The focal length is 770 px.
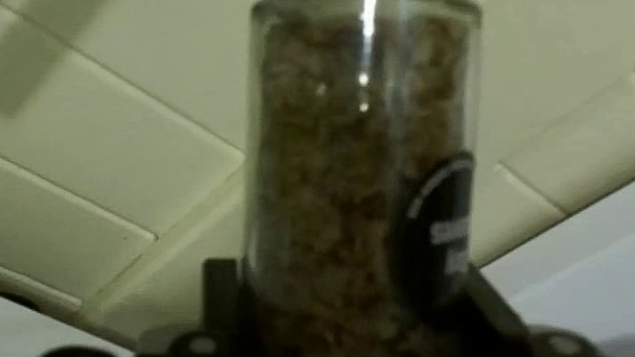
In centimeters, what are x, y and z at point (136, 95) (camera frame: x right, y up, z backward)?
(-9.4, 4.3, -39.0)

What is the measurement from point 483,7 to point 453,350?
0.835 feet

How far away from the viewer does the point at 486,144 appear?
17.12 inches

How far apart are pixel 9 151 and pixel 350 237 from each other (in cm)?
31.9

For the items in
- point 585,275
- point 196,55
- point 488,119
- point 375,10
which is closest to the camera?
point 375,10

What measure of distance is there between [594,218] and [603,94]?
0.08 metres

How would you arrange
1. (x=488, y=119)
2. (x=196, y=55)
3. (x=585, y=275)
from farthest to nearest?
(x=585, y=275), (x=488, y=119), (x=196, y=55)

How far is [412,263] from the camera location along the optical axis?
0.14 meters

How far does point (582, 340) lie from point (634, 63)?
310 mm

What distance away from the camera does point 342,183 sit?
13.4 cm

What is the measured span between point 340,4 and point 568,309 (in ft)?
1.33

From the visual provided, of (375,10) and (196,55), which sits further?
(196,55)

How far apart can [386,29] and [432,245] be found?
3.8cm

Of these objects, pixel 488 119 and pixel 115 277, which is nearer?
pixel 488 119

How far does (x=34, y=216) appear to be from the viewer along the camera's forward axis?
0.44 meters

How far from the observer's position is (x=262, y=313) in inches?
5.54

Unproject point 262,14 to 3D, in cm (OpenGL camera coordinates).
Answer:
(-1.0, 3.0, -14.1)

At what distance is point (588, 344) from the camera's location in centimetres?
13.4

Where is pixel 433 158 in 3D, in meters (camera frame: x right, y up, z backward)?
(0.020, 0.003, -0.138)

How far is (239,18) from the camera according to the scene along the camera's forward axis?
1.212 feet

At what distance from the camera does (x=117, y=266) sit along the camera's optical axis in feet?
1.56

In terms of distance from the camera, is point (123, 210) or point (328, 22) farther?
point (123, 210)

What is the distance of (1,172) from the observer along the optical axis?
16.16 inches
